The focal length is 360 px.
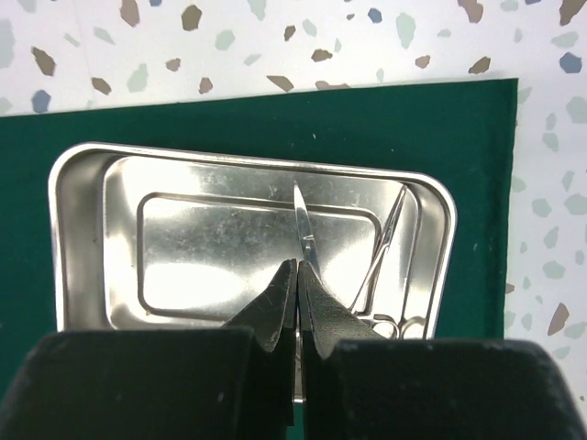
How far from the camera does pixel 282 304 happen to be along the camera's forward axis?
0.313ft

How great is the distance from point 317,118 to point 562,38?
16.8cm

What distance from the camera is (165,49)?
23.5 cm

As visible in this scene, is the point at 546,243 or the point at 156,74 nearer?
the point at 156,74

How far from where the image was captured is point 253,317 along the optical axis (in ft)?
0.28

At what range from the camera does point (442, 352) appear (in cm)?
3.2

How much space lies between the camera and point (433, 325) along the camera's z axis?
0.25 m

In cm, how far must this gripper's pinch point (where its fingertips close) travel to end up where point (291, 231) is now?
11.2

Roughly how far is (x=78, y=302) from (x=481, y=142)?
299mm

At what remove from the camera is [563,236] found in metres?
0.26

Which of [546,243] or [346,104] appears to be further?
[546,243]

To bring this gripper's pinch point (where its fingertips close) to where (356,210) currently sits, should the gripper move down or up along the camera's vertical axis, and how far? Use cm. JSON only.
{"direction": "up", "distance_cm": 2.9}

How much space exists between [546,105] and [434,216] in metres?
0.11

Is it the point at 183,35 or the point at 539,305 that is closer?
the point at 183,35

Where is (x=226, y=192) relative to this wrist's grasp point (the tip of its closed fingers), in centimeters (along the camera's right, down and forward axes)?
(-5.1, -4.1, 10.5)

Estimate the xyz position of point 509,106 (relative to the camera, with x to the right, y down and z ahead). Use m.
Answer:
(0.141, -0.080, 0.241)

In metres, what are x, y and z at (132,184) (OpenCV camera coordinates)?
(-0.119, -0.029, 0.253)

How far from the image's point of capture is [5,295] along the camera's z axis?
271 millimetres

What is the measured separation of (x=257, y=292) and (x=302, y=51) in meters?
0.17

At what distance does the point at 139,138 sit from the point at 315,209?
13.1 centimetres

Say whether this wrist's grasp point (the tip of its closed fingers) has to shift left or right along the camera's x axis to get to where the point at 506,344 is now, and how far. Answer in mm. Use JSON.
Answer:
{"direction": "right", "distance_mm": 20}

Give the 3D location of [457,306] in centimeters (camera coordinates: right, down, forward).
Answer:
(11.8, 6.1, 27.1)

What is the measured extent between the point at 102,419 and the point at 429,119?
0.831ft

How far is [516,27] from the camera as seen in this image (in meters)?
0.23

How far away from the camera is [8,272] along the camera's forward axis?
0.27m
